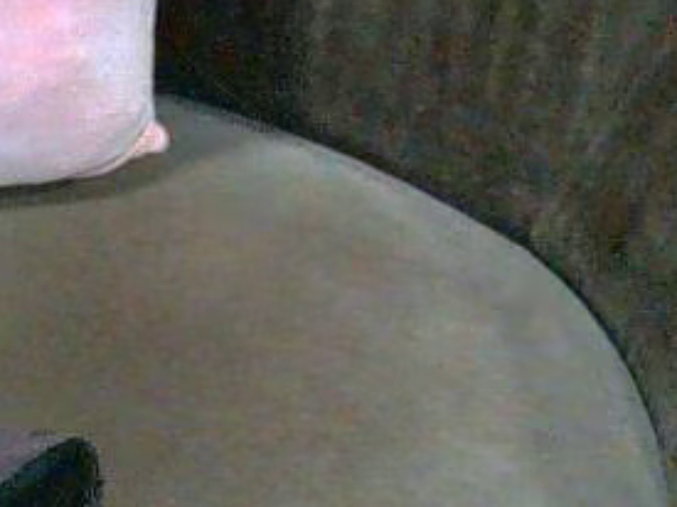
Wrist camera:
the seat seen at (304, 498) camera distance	453 mm
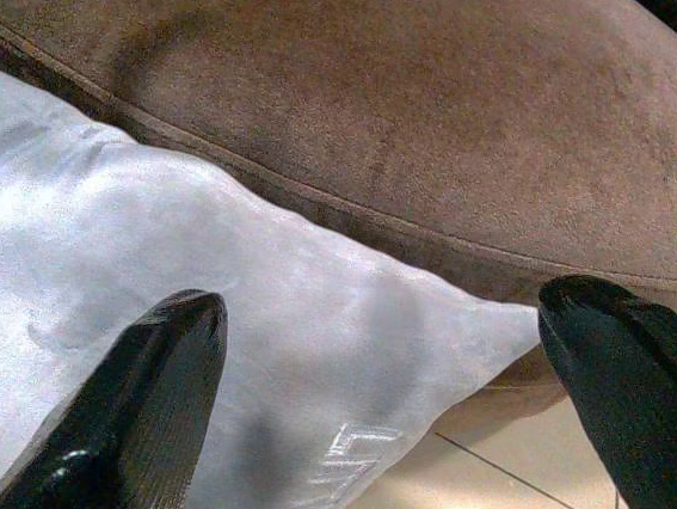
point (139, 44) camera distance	231 mm
